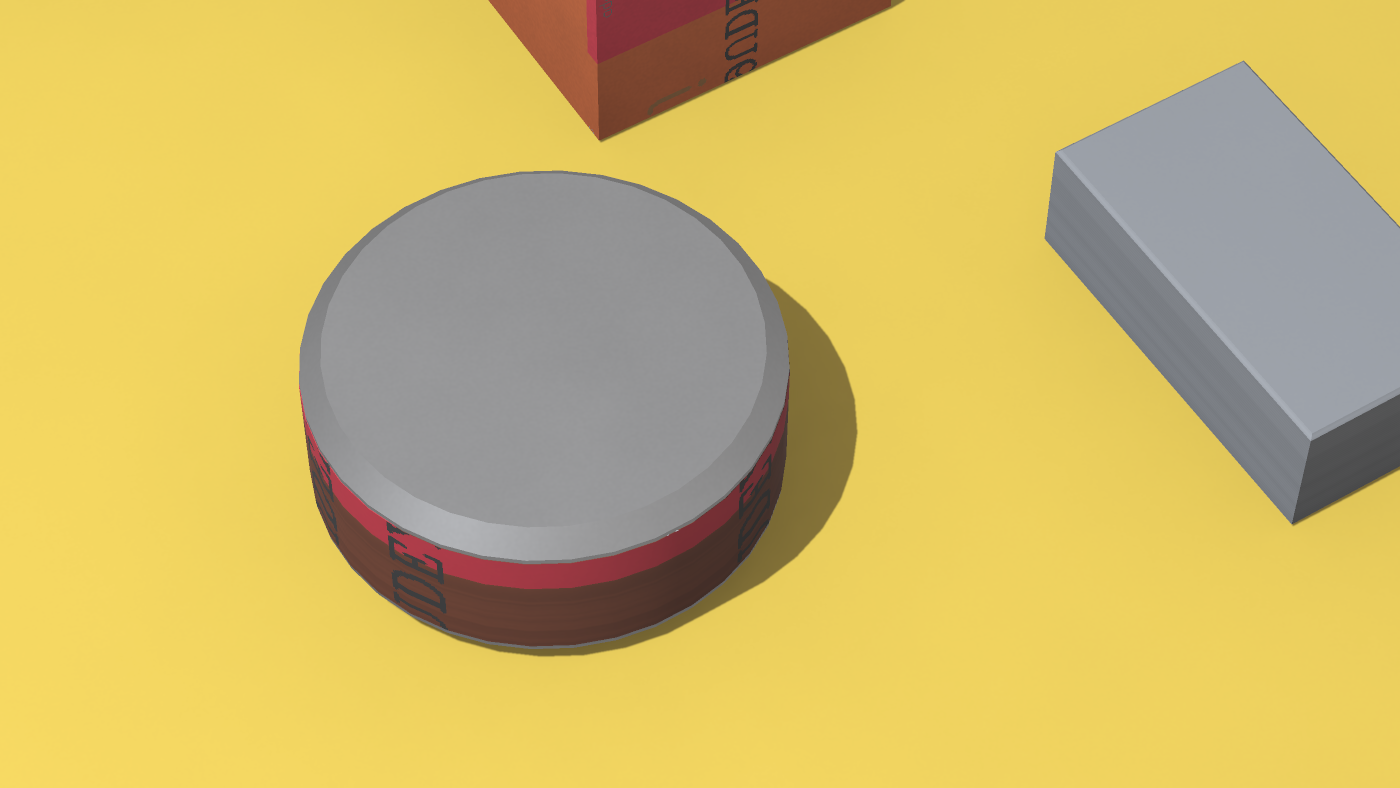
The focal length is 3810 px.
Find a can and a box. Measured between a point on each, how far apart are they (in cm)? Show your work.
Can: pixel (545, 408), depth ≈ 64.9 cm
Box: pixel (1245, 280), depth ≈ 67.7 cm
Gap in the image plane ≈ 12.5 cm
Depth gap = 67.7 - 64.9 = 2.8 cm
Straight-line distance = sqrt(gap in the image plane^2 + depth gap^2) = sqrt(12.5^2 + 2.8^2) = 12.8 cm
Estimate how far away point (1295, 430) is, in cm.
66.0
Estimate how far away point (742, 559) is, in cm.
66.6
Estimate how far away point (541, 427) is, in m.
0.65
